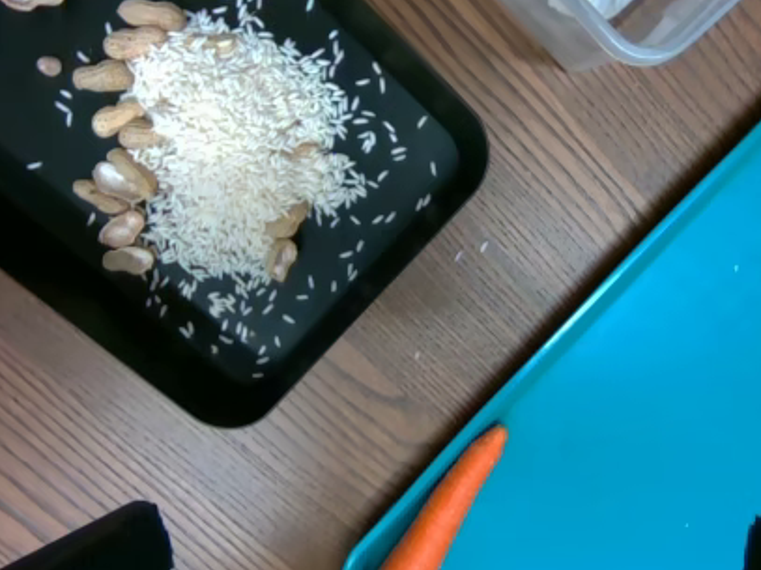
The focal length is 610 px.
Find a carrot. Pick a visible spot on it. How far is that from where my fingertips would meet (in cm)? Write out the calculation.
Where the fingertips would meet: at (451, 535), depth ≈ 9.5 cm
Carrot: at (427, 533), depth ≈ 32.3 cm
Forward = object depth − fingertip depth = 32.3 − 9.5 = 22.8 cm
Right of the fingertips ≈ -1.5 cm
Down from the fingertips ≈ 7.9 cm
Distance = √(forward² + right² + down²) = √(22.8² + (-1.5)² + 7.9²) = 24.2 cm
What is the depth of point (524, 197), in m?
0.307
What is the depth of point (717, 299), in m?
0.327
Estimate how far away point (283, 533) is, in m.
0.342
